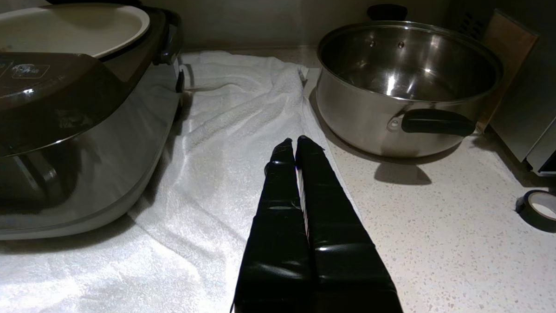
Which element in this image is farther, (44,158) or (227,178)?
(227,178)

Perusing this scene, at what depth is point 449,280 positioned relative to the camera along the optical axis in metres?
0.301

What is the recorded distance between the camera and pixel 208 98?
51.7 cm

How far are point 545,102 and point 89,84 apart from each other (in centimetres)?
48.3

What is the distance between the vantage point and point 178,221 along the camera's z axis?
34.8 cm

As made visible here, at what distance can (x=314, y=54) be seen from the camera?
2.010 feet

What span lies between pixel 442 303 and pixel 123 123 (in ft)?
1.152

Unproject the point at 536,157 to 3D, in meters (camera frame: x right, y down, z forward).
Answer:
(0.318, 0.002, 0.365)

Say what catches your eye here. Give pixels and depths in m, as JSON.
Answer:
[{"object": "white towel", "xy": [236, 133], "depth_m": 0.459}]

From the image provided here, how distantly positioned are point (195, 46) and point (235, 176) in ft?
1.189

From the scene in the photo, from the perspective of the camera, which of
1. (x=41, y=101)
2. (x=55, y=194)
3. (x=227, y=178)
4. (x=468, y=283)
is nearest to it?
(x=41, y=101)

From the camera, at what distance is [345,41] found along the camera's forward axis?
0.495 meters

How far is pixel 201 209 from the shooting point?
361 mm

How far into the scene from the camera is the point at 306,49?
24.54 inches

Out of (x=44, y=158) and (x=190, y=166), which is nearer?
(x=44, y=158)

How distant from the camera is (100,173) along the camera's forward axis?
27.4 cm

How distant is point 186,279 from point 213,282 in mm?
28

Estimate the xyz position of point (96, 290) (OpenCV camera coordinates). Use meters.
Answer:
(-0.181, 0.134, 0.292)
